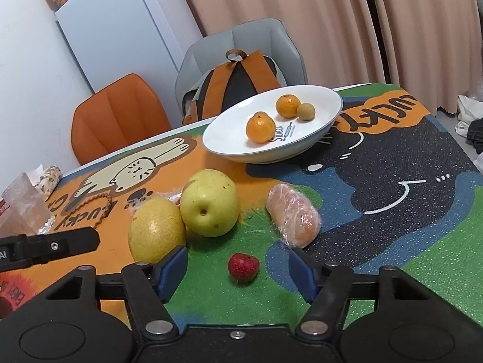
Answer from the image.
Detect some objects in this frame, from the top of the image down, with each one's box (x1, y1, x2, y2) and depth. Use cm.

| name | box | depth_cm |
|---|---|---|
| gray chair | [175, 18, 308, 111] | 73.2 |
| orange and black backpack | [183, 49, 286, 125] | 73.8 |
| orange chair | [71, 74, 171, 165] | 108.6 |
| white bowl | [202, 85, 343, 164] | 39.3 |
| orange fruit | [276, 94, 301, 119] | 38.1 |
| orange fruit | [246, 112, 276, 144] | 35.0 |
| green apple | [180, 169, 240, 237] | 22.8 |
| clear plastic cup | [2, 173, 55, 234] | 38.7 |
| plastic-wrapped sausage | [266, 183, 322, 248] | 21.3 |
| red berry | [228, 253, 260, 283] | 19.8 |

